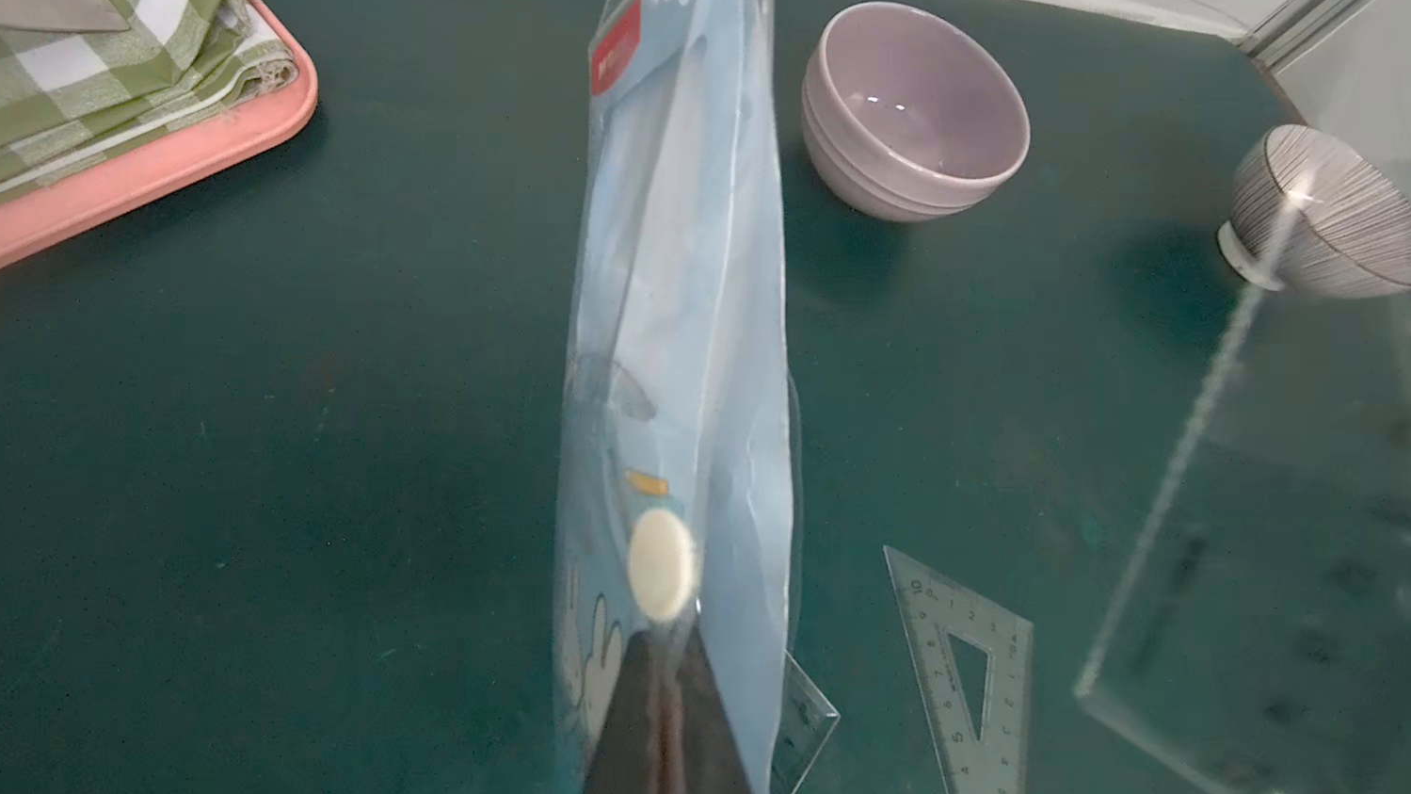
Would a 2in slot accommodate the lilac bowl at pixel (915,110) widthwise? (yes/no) no
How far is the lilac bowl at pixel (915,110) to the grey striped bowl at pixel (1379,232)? 12.2in
